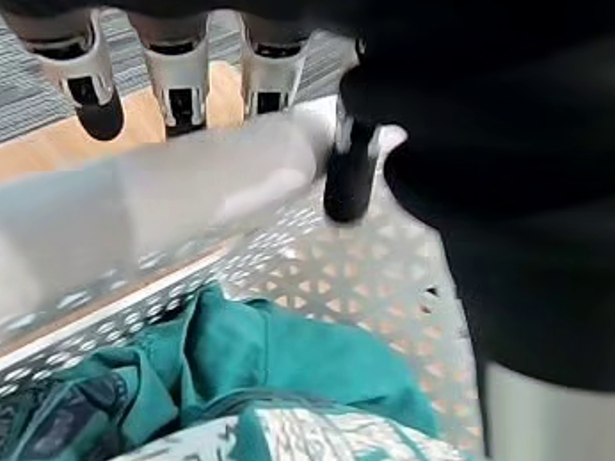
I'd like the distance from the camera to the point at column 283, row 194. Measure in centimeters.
The z-distance from the camera to the point at column 283, row 194 is 13.6 centimeters.

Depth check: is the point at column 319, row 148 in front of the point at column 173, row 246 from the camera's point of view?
Nope.

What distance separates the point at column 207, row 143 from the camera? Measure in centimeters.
The point at column 207, row 143 lies at roughly 11.8 centimeters from the camera.

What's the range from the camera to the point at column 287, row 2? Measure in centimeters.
In camera coordinates, the point at column 287, row 2 has a depth of 7.8 centimeters.

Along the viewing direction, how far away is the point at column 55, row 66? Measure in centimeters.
The photo places the point at column 55, row 66 at a depth of 11.5 centimeters.

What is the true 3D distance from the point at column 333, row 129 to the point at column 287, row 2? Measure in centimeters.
The real-world distance between the point at column 333, row 129 and the point at column 287, row 2 is approximately 6.9 centimeters.

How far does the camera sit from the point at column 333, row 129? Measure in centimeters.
Measured from the camera, the point at column 333, row 129 is 14.6 centimeters away.

